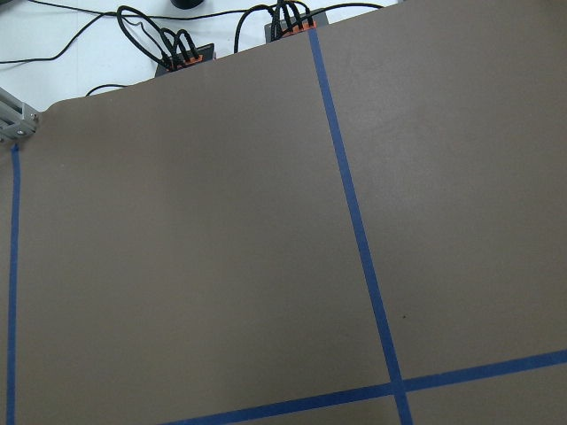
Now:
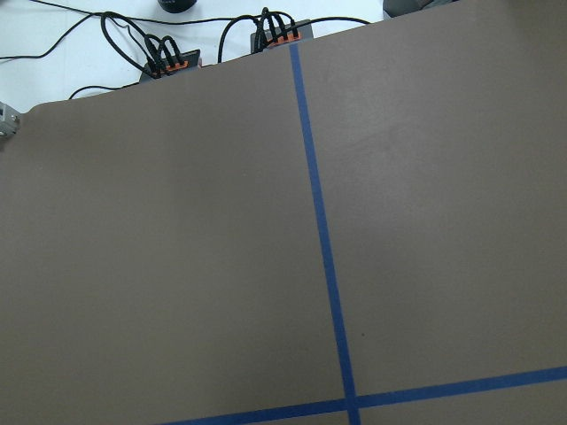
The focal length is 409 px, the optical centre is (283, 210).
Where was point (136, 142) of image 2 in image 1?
[158, 135]
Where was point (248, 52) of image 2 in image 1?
[263, 43]
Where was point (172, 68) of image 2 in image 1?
[187, 62]
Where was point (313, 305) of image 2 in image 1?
[349, 290]
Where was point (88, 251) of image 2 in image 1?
[115, 246]
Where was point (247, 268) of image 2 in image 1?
[279, 255]
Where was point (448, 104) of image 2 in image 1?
[476, 81]
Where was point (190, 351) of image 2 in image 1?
[225, 342]
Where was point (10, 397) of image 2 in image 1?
[42, 397]
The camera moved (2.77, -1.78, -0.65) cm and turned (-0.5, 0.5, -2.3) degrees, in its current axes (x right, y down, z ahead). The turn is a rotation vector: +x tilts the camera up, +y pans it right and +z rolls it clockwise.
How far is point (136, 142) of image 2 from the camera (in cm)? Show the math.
Match in image 1: (158, 135)
Lens distortion: small
Without the rotation = (158, 135) rotated by (0.5, -0.5, 2.3) degrees = (157, 126)
Disparity in x = 157 - 136 = 21 px
Pixels from centre = 157 - 283 = -126 px
Depth = (focal length * move right - pixels from centre * move ahead) / disparity = (409 * 2.77 - (-126) * (-0.65)) / 21 = (1132.93 - 81.9) / 21 = 1051.03 / 21 = 50.0 cm
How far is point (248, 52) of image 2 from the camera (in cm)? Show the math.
Match in image 1: (263, 43)
Lens distortion: small
Without the rotation = (263, 43) rotated by (0.5, -0.5, 2.3) degrees = (266, 38)
Disparity in x = 266 - 248 = 18 px
Pixels from centre = 266 - 283 = -17 px
Depth = (focal length * move right - pixels from centre * move ahead) / disparity = (409 * 2.77 - (-17) * (-0.65)) / 18 = (1132.93 - 11.05) / 18 = 1121.88 / 18 = 62.3 cm
